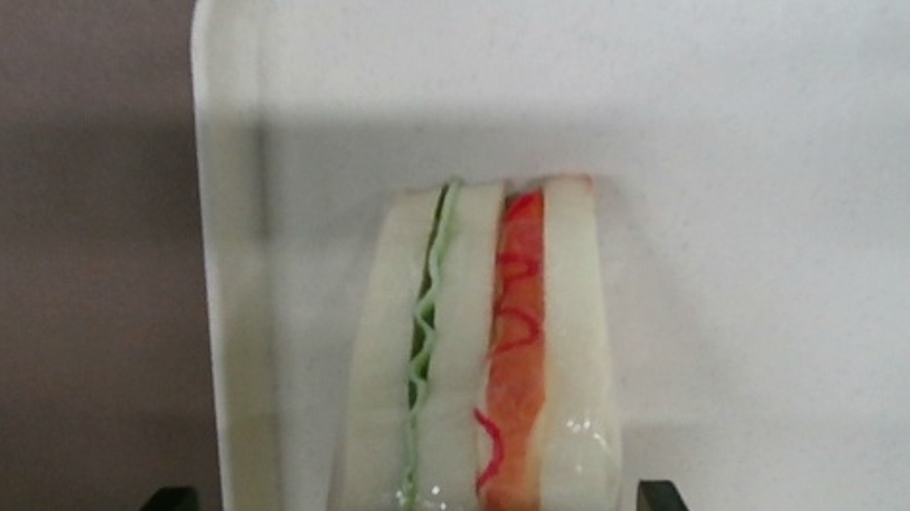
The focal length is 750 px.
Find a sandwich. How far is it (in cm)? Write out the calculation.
Location: (475, 363)
Edges: (344, 439), (620, 445)
Span in the image = √((620 − 344)² + (445 − 439)²) = 276 px
Actual span ≈ 4.7 cm
Depth = focal length × actual span ÷ span in the image = 750 × 4.7 ÷ 276 = 12.8 cm
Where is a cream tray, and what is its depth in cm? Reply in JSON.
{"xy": [820, 168], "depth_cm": 17.5}
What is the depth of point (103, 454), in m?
0.205
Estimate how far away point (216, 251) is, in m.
0.178
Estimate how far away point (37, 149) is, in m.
0.186
